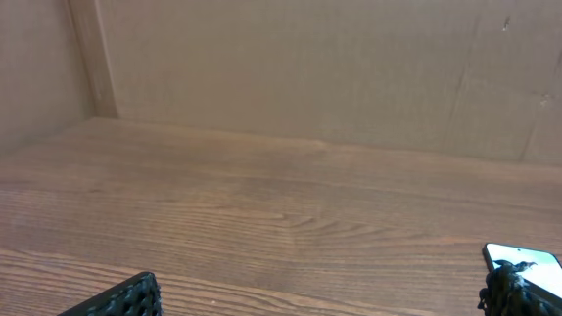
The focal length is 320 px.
Question: tcp to the phone along the approach axis, how far
In metres, please. Number only.
Answer: 0.180

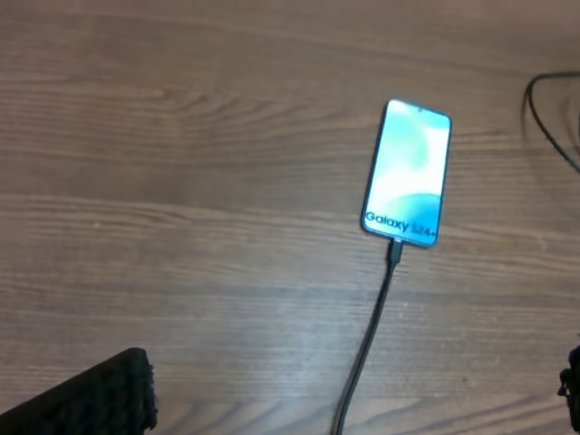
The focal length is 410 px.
Question: tcp to the phone along the approach axis, how far
In metres, please. Number only.
Answer: 0.324

